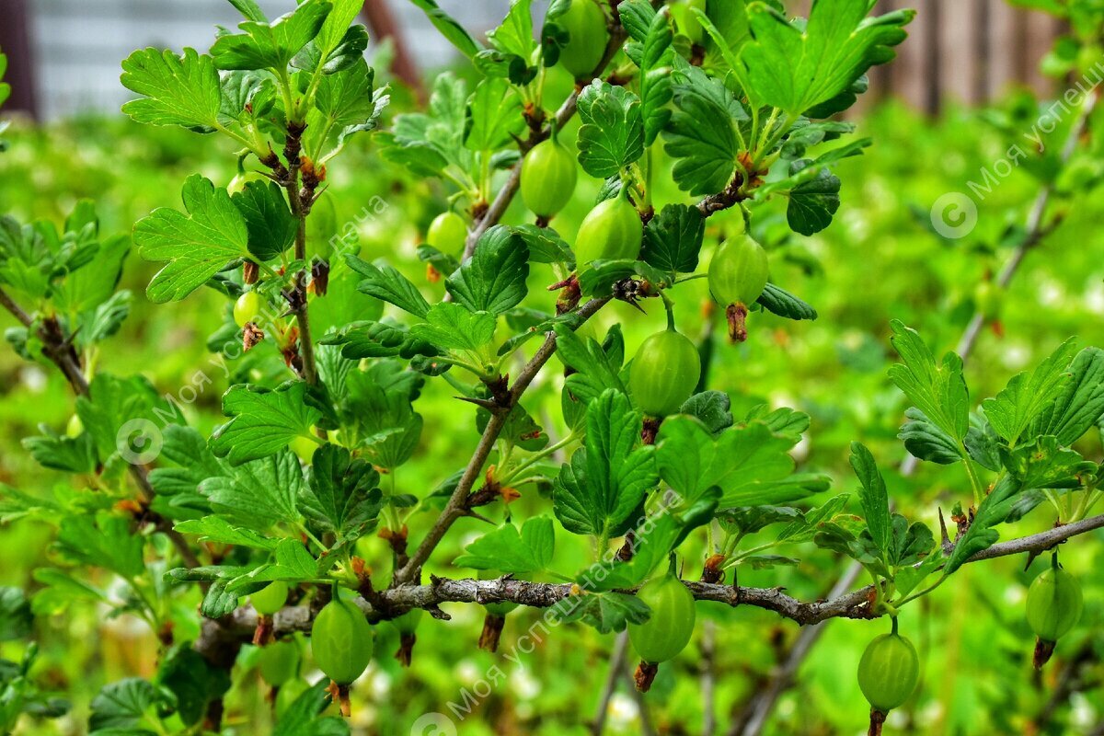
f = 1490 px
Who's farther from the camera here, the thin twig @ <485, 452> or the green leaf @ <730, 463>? thin twig
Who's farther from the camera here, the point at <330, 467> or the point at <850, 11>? point at <330, 467>
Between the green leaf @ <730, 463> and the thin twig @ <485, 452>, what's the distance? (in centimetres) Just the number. 6.7
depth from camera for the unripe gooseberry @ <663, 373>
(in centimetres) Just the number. 29.9
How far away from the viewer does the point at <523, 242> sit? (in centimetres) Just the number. 31.4
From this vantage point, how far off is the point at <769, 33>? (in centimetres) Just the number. 27.9
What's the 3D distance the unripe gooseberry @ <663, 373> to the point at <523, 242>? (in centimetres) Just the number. 4.3
